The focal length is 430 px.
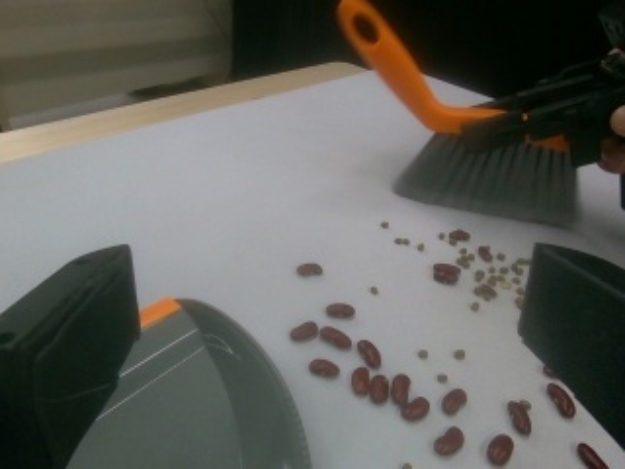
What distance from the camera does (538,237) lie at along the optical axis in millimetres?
335

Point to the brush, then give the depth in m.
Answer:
[469,147], 0.313 m

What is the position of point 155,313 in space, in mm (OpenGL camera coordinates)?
(-82, -41, -216)

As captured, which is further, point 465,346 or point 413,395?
point 465,346

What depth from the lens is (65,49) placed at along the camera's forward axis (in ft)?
4.147

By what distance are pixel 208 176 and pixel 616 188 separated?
0.385 meters

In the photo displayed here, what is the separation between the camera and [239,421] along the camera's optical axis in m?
0.181

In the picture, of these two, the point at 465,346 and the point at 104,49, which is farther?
the point at 104,49

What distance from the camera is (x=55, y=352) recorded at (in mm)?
60

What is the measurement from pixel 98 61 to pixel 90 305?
155.7cm

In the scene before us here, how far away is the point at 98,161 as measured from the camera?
0.336m

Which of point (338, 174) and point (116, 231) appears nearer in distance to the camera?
point (116, 231)

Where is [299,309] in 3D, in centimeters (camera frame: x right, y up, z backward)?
(-0.8, -4.3, -24.2)

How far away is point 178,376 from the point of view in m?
0.193

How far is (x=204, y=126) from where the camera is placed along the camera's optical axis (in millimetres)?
412

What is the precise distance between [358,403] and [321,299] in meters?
0.067

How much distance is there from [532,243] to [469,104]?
0.300m

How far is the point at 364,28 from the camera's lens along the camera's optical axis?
0.288 metres
